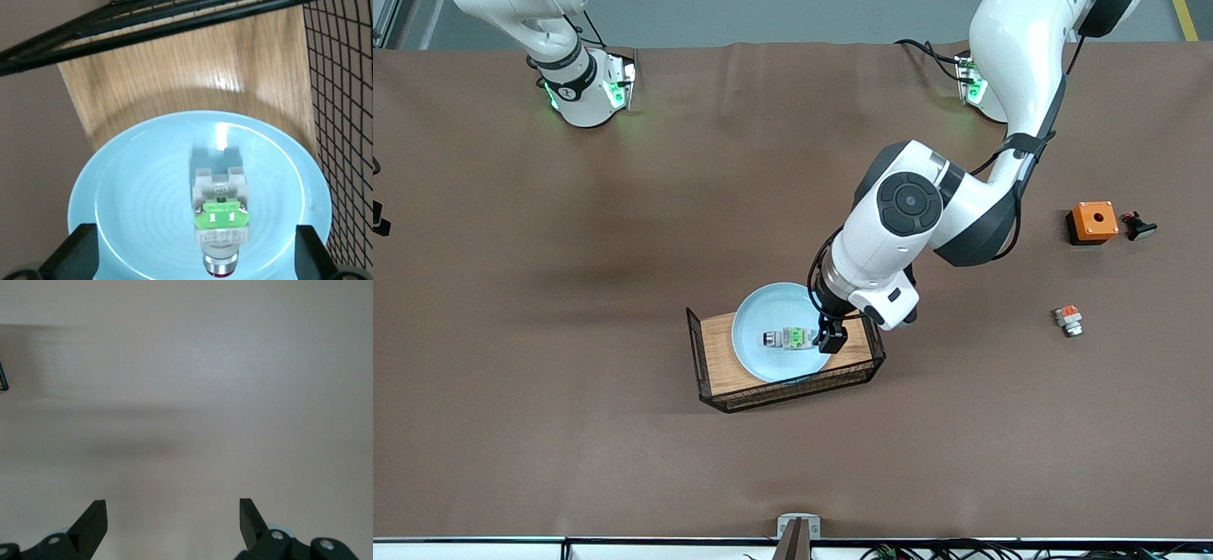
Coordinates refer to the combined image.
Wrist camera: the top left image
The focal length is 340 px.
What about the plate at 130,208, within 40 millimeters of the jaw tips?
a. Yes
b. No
b
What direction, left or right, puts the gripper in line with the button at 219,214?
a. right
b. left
a
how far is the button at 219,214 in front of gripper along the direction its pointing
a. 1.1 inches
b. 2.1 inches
b
